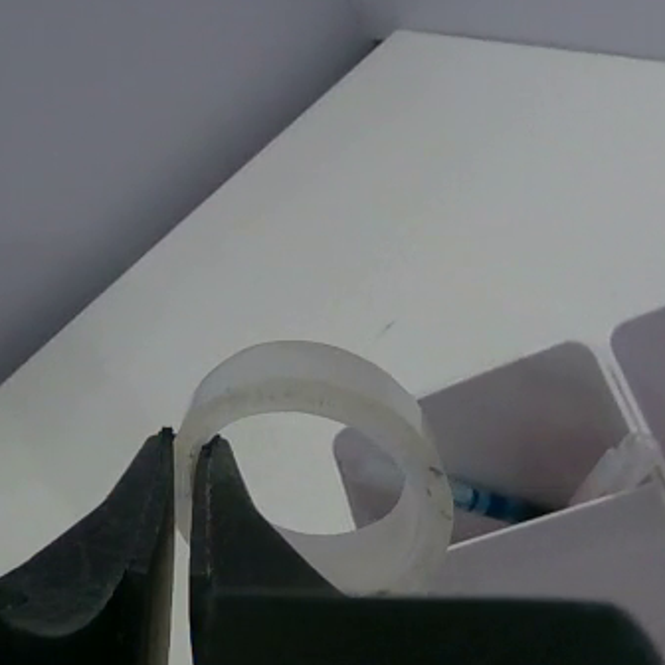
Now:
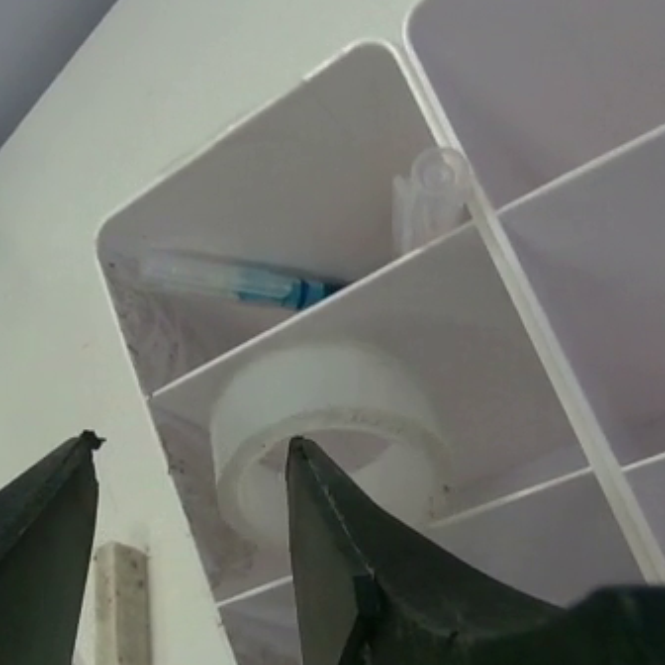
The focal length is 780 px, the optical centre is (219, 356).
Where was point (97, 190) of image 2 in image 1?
[207, 351]
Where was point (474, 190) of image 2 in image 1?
[660, 464]
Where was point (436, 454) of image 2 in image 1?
hidden
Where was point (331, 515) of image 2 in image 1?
on the gripper
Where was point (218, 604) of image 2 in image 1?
out of view
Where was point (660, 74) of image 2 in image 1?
out of view
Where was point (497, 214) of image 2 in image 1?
out of view
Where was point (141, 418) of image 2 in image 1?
hidden
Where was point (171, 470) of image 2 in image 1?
hidden
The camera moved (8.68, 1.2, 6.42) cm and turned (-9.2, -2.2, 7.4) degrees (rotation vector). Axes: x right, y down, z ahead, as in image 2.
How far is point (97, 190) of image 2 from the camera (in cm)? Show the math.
Match in image 1: (207, 351)
Lens distortion: small
Without the rotation = (207, 351) rotated by (9.2, 2.2, -7.4) degrees = (228, 225)
Disparity in x = 228 - 97 = 131 px
Pixels from centre = 228 - 219 = 9 px
Depth = (focal length × move right - pixels from centre × move ahead) / disparity = (780 × 8.68 - 9 × 6.42) / 131 = (6770.4 - 57.78) / 131 = 6712.62 / 131 = 51.2 cm
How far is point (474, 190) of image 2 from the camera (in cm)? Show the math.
Match in image 1: (660, 464)
Lens distortion: small
Without the rotation = (660, 464) rotated by (9.2, 2.2, -7.4) degrees = (701, 279)
Disparity in x = 701 - 474 = 227 px
Pixels from centre = 701 - 219 = 482 px
Depth = (focal length × move right - pixels from centre × move ahead) / disparity = (780 × 8.68 - 482 × 6.42) / 227 = (6770.4 - 3094.44) / 227 = 3675.96 / 227 = 16.2 cm
